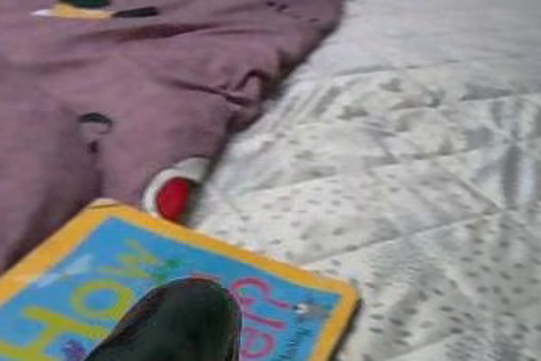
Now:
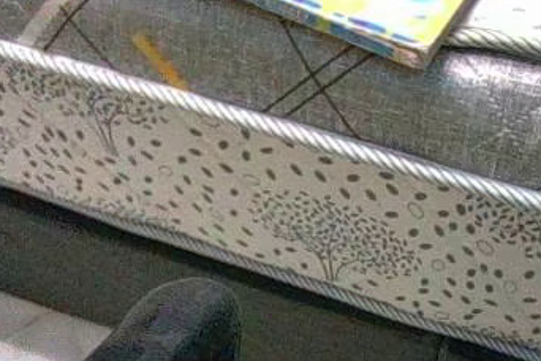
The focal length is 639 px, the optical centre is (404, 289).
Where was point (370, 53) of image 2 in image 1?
out of view
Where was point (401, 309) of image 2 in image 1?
out of view
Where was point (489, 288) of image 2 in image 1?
out of view
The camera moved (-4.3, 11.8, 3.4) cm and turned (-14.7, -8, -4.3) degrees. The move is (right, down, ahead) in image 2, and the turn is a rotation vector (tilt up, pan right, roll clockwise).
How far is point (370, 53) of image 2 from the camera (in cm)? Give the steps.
In image 1: out of view, so can't triangulate
Depth ≈ 28.1 cm
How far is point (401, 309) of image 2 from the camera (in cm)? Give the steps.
In image 1: out of view, so can't triangulate
Depth ≈ 42.5 cm
